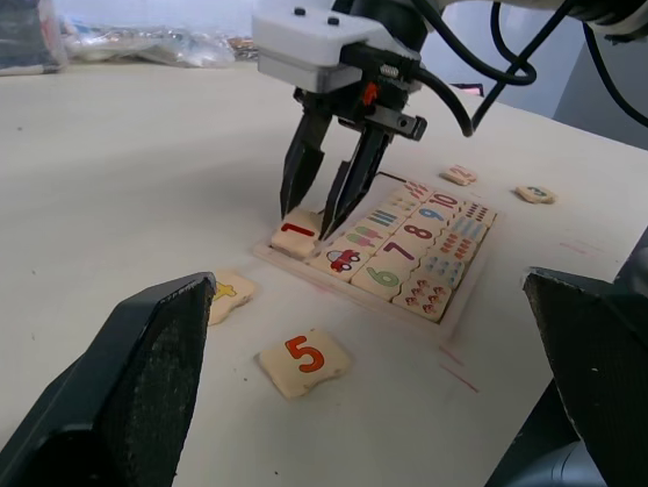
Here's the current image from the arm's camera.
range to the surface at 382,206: 366 millimetres
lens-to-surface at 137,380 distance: 66 millimetres
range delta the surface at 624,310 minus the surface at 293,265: -203 millimetres
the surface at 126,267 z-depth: 251 millimetres
